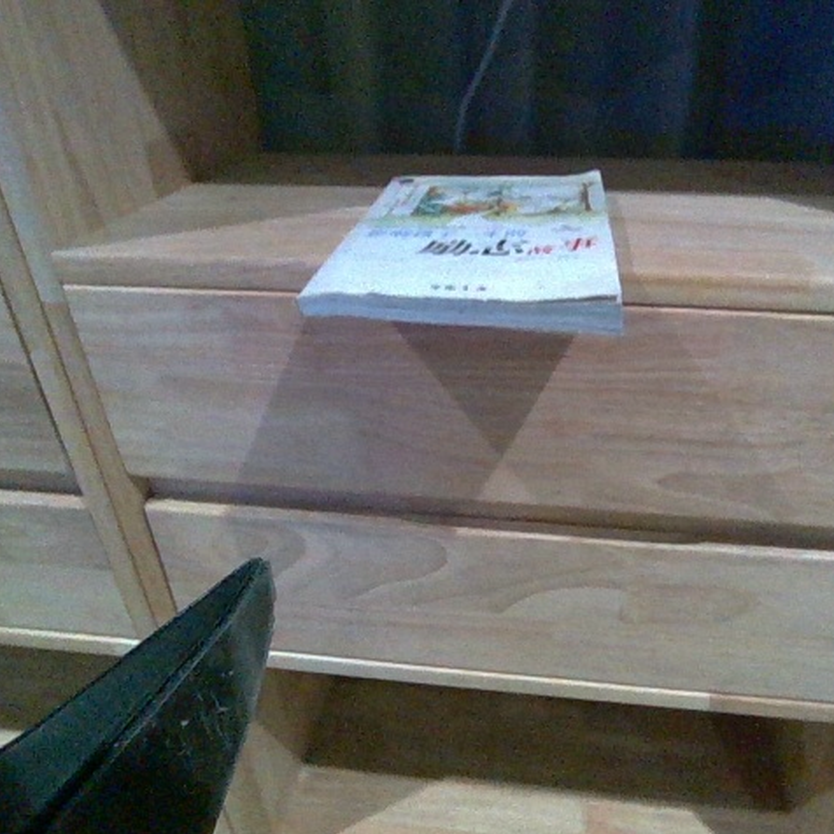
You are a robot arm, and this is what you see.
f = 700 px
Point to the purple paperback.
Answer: no purple paperback visible
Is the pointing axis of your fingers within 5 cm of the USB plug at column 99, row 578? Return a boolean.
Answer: USB plug not found
